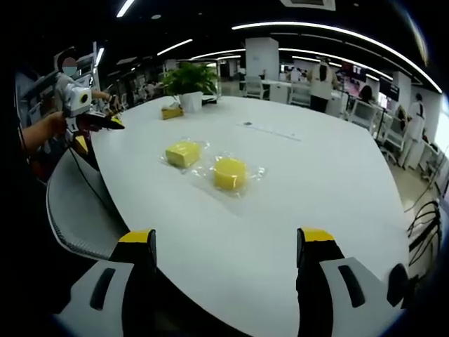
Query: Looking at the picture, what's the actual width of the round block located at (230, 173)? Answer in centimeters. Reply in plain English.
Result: To grasp the round block located at (230, 173), the gripper must open about 7.4 cm.
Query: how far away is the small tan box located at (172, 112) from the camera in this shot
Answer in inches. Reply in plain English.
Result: Along the camera's viewing axis, the small tan box located at (172, 112) is 31.3 in out.
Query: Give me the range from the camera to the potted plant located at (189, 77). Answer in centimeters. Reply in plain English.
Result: The z-distance from the camera to the potted plant located at (189, 77) is 73.0 cm.
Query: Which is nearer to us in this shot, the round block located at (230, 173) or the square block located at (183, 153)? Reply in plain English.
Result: Of the round block located at (230, 173) and the square block located at (183, 153), the shallower in depth is the round block.
